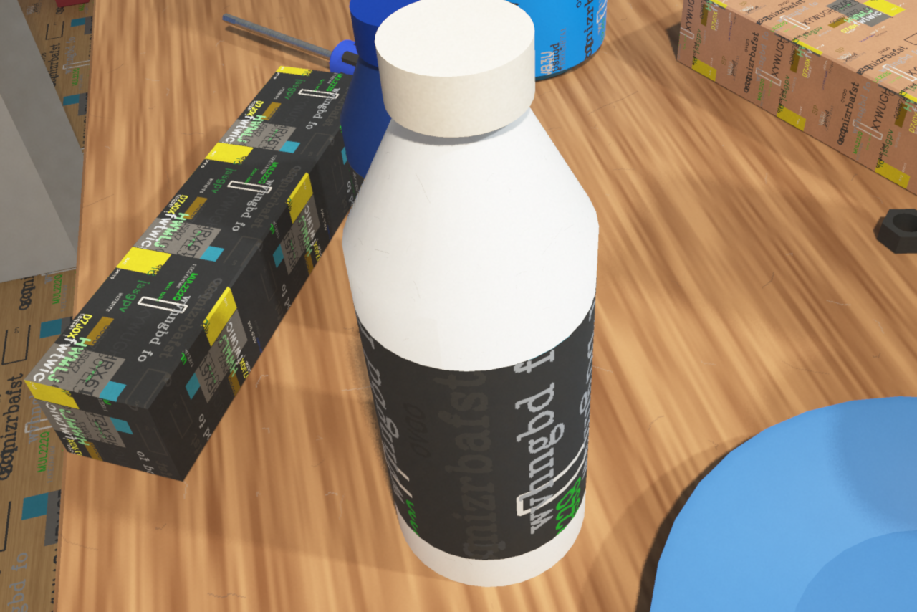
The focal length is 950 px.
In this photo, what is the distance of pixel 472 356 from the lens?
201mm

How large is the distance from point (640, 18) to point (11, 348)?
4.735ft

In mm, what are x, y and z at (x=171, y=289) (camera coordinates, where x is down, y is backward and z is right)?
(-5, -311, -94)

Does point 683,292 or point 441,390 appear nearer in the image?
point 441,390

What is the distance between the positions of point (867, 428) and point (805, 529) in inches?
1.48

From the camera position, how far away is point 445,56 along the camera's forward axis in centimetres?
17.3

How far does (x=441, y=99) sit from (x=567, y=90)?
0.939 ft

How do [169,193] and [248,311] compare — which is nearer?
[248,311]

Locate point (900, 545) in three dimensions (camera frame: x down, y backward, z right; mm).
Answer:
(67, -267, 124)

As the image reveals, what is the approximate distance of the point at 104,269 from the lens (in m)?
0.379

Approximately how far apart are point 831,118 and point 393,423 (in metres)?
0.258

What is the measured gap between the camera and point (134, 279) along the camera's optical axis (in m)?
0.315

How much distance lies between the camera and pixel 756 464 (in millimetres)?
274

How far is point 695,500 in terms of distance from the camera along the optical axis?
26.5 centimetres

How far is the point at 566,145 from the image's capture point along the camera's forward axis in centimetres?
41.6

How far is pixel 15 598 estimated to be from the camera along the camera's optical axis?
50.87 inches

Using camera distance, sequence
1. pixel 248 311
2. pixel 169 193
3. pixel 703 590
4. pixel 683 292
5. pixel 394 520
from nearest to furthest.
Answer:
1. pixel 703 590
2. pixel 394 520
3. pixel 248 311
4. pixel 683 292
5. pixel 169 193
